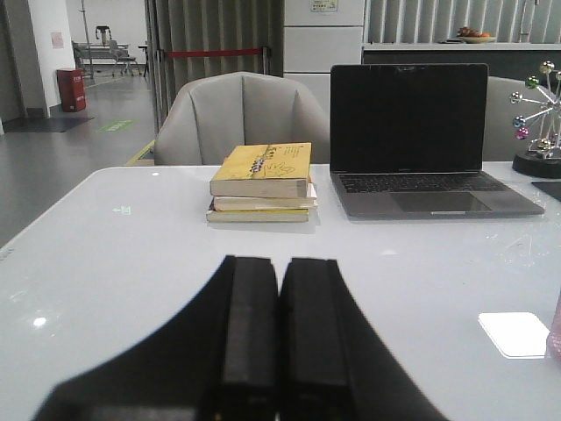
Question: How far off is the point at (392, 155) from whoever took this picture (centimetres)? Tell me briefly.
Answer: From the viewpoint of this photo, the point at (392, 155) is 83.2 centimetres away.

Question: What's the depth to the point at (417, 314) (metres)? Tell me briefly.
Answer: Looking through the camera, the point at (417, 314) is about 0.432 metres away.

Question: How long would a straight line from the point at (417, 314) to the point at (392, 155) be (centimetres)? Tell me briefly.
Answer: Between the point at (417, 314) and the point at (392, 155), the distance is 45.1 centimetres.

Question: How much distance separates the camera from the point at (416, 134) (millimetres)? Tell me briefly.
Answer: Along the camera's viewing axis, the point at (416, 134) is 827 millimetres out.

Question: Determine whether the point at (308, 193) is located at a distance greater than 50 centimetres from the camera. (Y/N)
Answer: Y

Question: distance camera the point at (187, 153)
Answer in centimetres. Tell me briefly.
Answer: From the viewpoint of this photo, the point at (187, 153) is 109.6 centimetres away.

